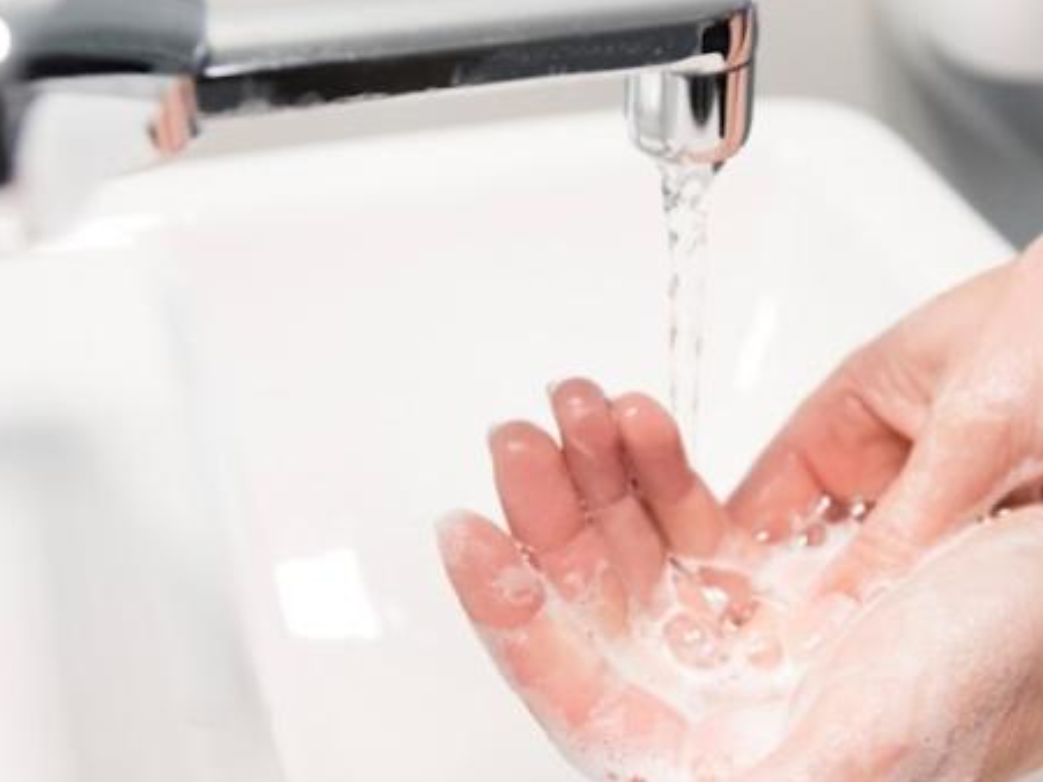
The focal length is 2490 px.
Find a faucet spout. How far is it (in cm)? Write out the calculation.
Pixel: (512, 45)
Opposite edges: (206, 56), (750, 56)
Apparent span = 750 - 206 = 544 px
Physical span ≈ 14.5 cm
Distance = focal length * physical span / apparent span = 2490 * 14.5 / 544 = 66.4 cm
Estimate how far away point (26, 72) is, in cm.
58.1
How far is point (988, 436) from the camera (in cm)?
94.4
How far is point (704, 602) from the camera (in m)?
0.945
